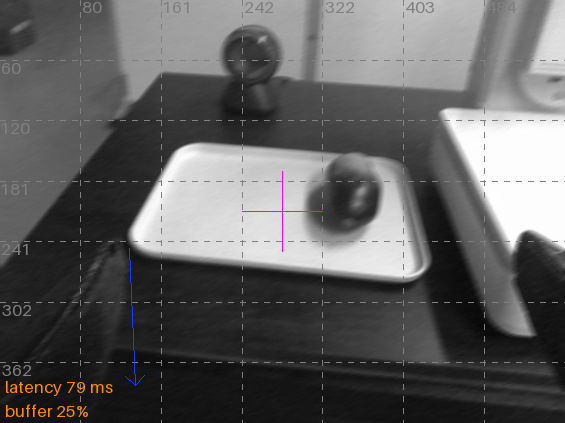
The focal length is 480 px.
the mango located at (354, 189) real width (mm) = 57
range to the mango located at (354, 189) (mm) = 493
